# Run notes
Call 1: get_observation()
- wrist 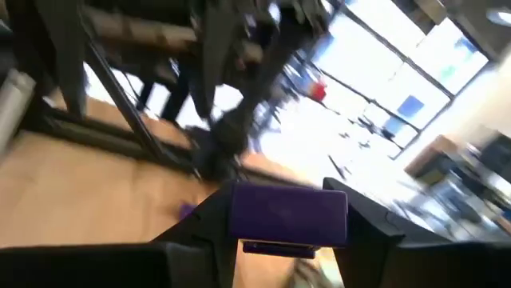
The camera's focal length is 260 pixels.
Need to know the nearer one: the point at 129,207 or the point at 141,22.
point at 141,22
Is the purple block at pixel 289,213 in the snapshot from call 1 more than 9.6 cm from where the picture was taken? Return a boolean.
false
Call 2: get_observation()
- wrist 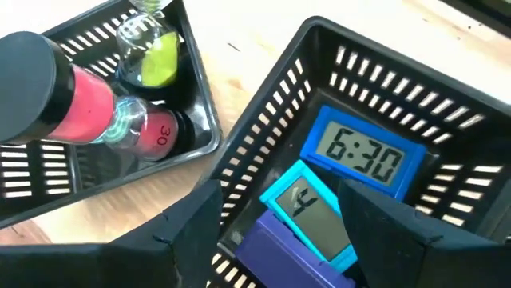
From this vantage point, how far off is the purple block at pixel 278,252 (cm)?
13.6
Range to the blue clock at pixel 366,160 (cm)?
14.7
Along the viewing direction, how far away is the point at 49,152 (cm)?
19.3
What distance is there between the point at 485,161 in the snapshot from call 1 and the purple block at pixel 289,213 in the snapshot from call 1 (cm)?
372.4
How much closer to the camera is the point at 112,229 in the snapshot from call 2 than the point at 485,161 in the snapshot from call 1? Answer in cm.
264.7
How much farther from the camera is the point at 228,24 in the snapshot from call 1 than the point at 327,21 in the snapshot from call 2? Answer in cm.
4.6
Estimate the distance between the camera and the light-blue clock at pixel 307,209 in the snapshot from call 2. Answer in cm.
15.0
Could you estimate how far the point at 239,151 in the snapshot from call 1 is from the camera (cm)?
57.9
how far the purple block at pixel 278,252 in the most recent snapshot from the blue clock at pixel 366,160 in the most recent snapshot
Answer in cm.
7.1
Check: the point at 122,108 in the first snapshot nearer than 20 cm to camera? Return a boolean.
false
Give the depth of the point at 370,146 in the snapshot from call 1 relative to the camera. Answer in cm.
424.0
